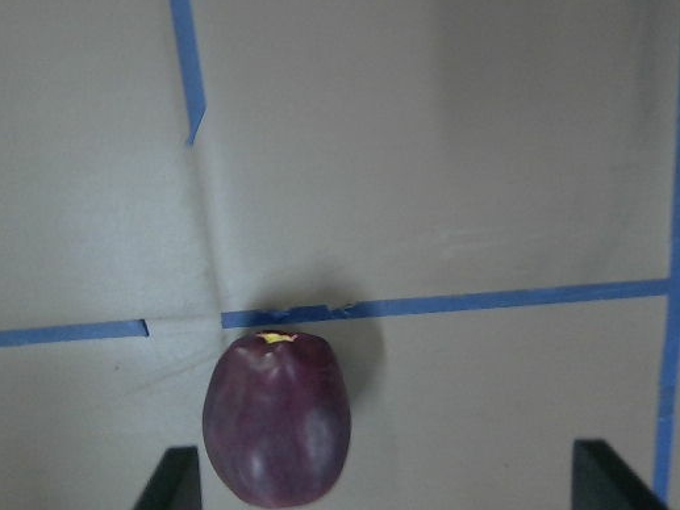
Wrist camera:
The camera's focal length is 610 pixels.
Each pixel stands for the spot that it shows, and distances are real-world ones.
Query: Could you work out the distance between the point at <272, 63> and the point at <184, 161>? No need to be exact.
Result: Just about 7 centimetres.
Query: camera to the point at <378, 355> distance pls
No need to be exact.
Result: Close to 35 centimetres.
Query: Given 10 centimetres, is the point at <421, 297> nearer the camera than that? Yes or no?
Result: no
